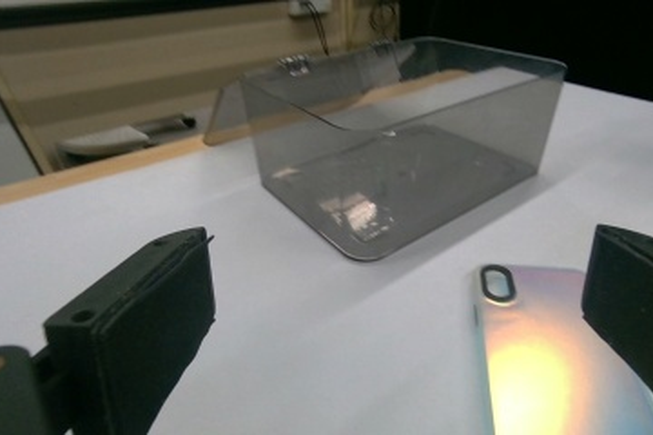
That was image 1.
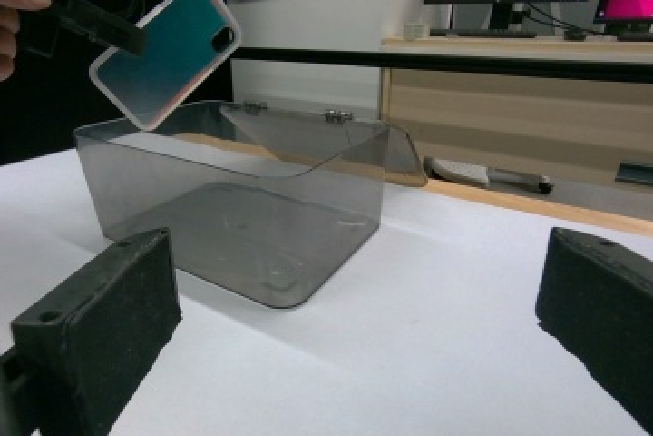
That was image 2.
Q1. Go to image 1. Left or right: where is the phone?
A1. right

